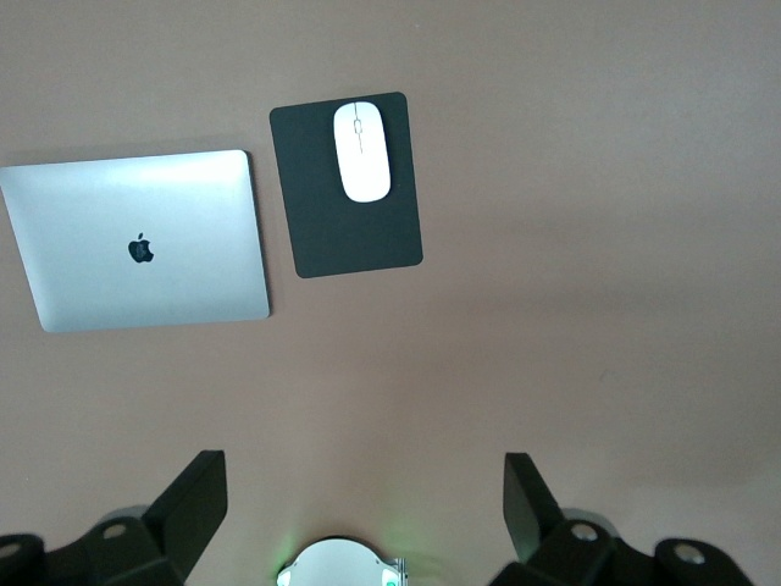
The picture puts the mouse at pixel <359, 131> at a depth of 0.55 m.
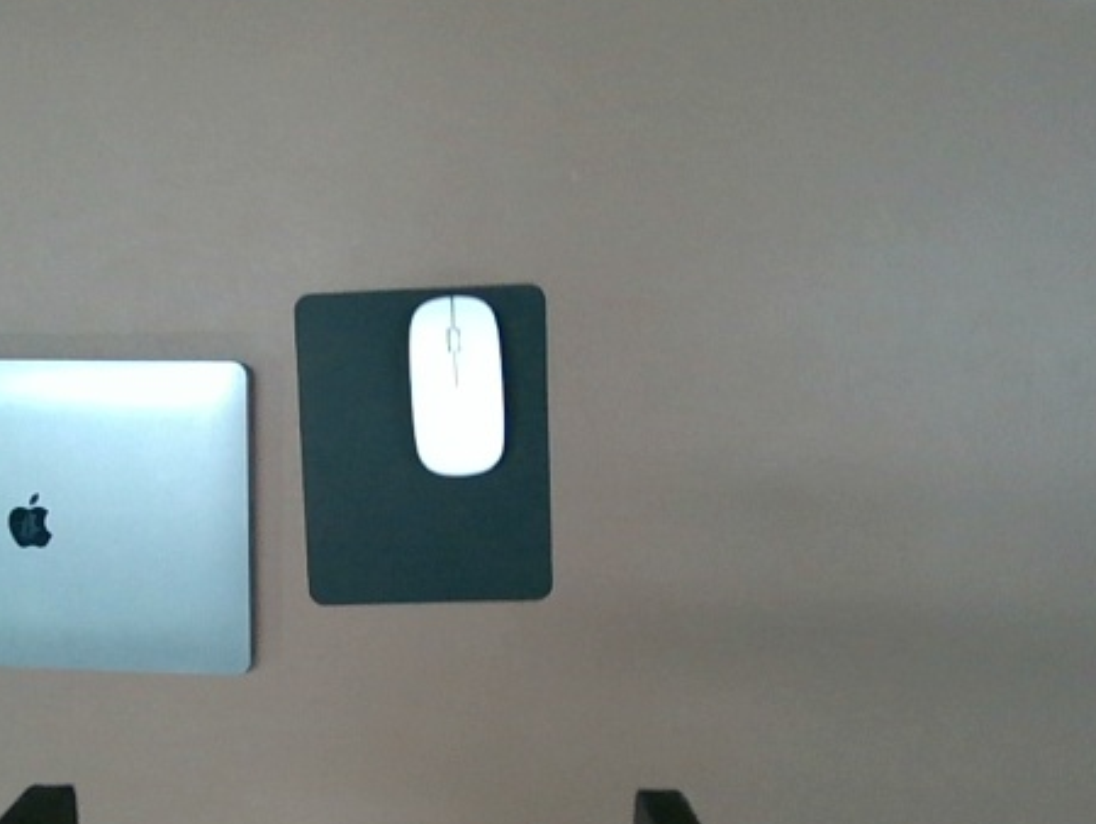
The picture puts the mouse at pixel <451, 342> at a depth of 0.60 m.
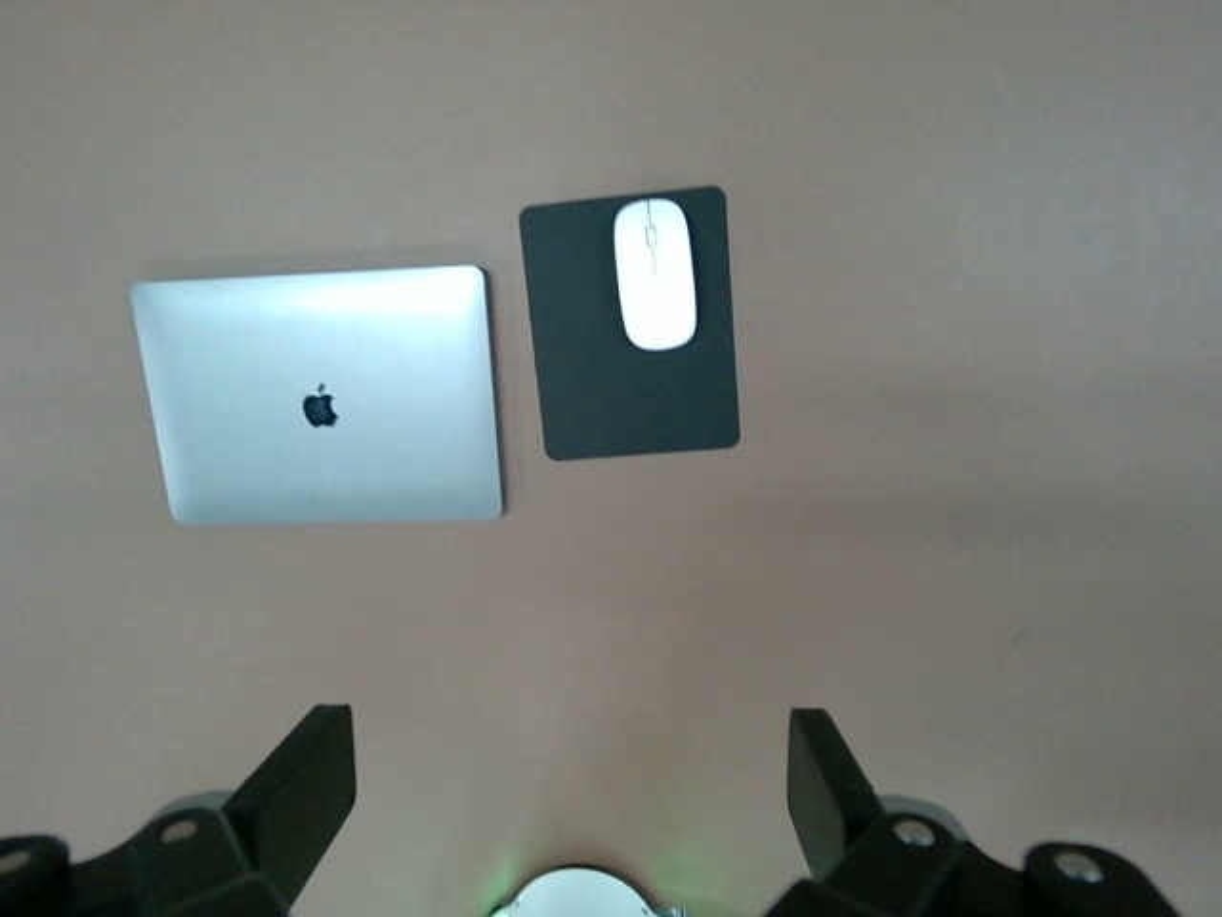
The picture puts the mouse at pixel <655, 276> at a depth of 0.58 m.
